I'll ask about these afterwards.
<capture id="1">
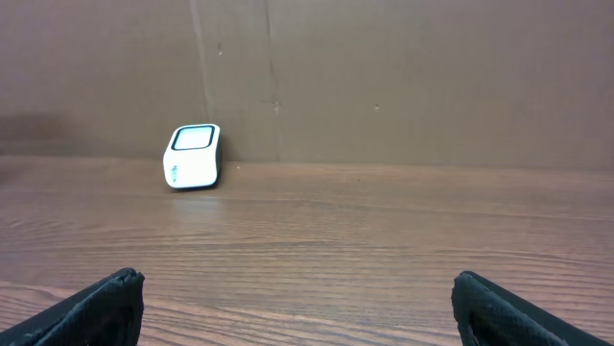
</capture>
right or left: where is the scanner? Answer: left
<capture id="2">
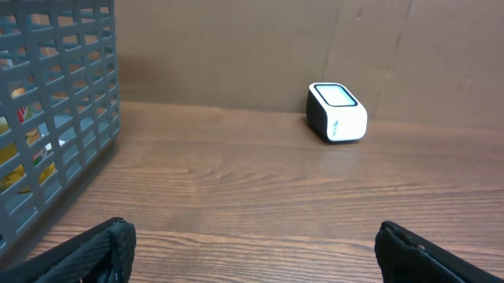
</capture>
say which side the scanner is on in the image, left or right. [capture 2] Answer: right
